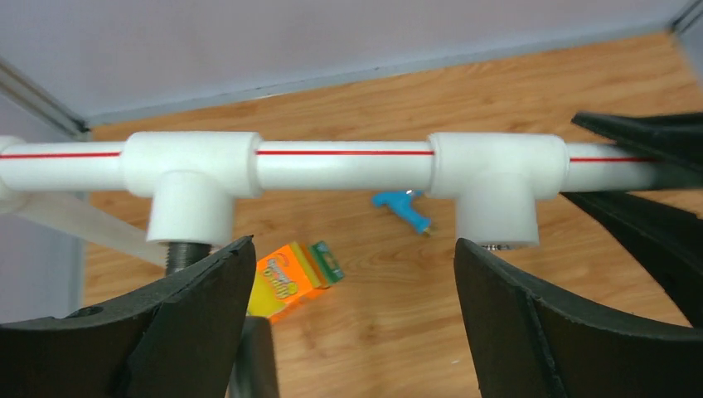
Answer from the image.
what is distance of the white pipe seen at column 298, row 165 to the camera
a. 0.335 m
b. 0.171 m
b
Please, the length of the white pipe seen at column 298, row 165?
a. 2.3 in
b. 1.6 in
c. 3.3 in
c
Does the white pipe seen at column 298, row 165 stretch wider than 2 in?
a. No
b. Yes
a
